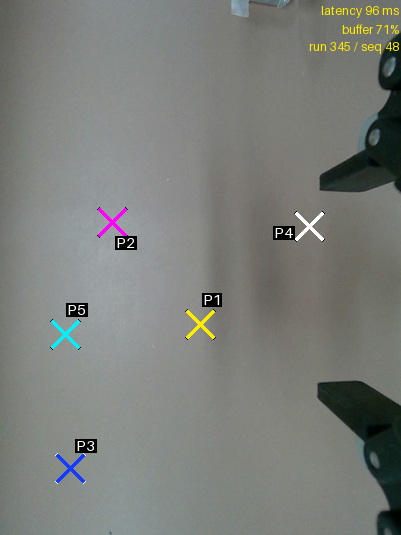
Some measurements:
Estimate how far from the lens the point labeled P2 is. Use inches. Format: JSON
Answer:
{"value_in": 20.5}
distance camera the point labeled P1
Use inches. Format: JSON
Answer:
{"value_in": 21.6}
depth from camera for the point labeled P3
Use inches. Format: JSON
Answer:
{"value_in": 20.4}
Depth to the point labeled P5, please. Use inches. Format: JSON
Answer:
{"value_in": 20.2}
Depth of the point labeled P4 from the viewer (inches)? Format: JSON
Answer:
{"value_in": 22.7}
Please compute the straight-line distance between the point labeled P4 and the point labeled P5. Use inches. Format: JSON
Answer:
{"value_in": 17.6}
